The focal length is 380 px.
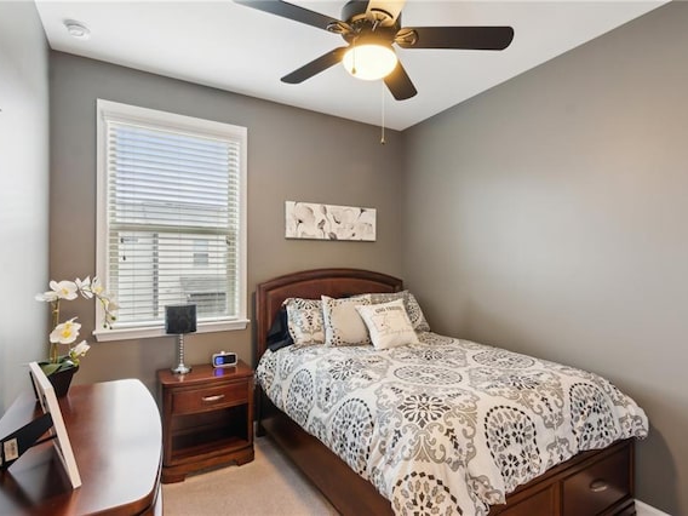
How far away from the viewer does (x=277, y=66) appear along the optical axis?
8.93 feet

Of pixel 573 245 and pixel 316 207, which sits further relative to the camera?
pixel 316 207

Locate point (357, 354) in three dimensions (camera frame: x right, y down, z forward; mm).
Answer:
(94, 646, 2567)

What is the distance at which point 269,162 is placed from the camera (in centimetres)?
334

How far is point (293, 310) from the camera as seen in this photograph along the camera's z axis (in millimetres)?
3035

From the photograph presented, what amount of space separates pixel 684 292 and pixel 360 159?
9.02 ft

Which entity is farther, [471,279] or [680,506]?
[471,279]

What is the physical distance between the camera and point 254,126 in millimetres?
3272

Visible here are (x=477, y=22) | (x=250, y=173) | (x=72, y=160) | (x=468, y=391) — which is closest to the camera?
(x=468, y=391)

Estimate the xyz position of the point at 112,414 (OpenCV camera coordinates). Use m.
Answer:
(-0.83, 0.56, 1.38)

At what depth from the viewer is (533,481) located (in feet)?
5.65

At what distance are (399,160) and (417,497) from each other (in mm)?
3336

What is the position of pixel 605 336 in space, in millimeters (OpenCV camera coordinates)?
(1607, 481, 2320)

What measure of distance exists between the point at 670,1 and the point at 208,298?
348 centimetres

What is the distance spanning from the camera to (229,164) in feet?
10.4

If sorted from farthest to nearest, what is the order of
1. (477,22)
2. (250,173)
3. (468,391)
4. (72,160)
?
(250,173) → (72,160) → (477,22) → (468,391)

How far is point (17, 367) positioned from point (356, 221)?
2727 mm

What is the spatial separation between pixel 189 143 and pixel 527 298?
9.32ft

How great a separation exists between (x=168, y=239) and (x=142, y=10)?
149cm

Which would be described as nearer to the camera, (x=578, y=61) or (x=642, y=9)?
(x=642, y=9)

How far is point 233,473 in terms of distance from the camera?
8.48ft

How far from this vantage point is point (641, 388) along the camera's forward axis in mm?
2158

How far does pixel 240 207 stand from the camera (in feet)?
10.5
